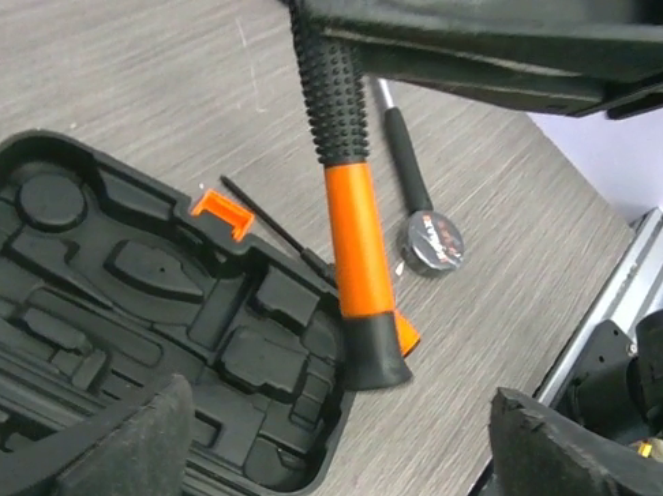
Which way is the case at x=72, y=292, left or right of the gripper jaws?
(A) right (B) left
(B)
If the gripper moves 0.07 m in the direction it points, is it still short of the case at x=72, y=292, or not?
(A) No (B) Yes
(B)
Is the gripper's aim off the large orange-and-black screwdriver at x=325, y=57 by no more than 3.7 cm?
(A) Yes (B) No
(B)
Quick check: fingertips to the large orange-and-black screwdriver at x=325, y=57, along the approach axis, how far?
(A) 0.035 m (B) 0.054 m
(A)
